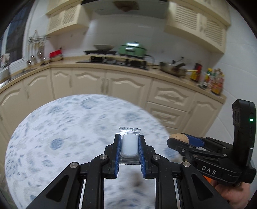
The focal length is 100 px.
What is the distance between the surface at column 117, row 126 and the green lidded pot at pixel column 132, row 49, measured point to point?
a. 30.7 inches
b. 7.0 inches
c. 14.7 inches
a
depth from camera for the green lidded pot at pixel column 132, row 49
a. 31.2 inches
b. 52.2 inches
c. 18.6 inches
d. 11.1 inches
a
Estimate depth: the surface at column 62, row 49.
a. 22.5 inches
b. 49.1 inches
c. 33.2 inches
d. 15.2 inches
b
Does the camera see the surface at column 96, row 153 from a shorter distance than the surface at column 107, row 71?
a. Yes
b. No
a
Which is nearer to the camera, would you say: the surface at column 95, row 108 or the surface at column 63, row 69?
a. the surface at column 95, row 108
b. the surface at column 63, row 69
a
